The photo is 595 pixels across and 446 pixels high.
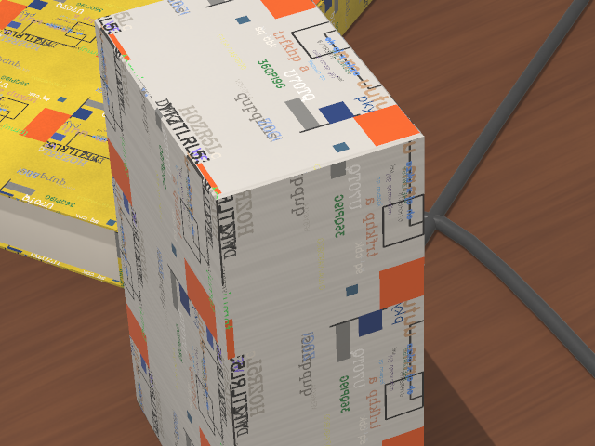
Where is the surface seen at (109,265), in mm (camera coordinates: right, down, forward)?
(-71, 16, 838)

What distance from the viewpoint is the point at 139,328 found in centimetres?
75.2

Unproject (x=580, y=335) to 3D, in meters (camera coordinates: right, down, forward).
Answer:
(0.103, 0.041, 0.810)

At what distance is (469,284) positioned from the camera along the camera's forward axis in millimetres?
833

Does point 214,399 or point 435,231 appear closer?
point 214,399

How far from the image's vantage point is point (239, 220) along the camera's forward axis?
2.047 feet

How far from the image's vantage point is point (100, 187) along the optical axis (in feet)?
2.756

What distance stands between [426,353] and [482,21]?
21.2 cm

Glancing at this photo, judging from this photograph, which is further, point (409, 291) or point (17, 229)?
point (17, 229)

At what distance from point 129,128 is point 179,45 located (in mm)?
32

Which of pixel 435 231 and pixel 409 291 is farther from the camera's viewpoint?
pixel 435 231

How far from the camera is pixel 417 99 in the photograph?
92.4 centimetres

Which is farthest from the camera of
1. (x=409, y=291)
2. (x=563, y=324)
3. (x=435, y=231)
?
(x=435, y=231)

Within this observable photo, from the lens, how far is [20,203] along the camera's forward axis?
841mm

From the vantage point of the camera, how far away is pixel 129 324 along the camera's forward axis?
0.765m

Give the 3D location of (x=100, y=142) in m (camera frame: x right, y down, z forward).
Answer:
(-0.076, -0.031, 0.861)

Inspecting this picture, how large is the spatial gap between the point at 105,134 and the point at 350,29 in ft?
0.486

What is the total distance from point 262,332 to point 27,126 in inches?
9.73

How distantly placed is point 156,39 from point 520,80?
28.1 centimetres

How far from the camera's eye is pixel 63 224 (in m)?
0.836

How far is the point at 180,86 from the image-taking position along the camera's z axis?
2.152ft

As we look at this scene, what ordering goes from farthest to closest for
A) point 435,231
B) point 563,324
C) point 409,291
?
point 435,231 > point 563,324 > point 409,291

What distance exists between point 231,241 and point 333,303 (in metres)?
0.047
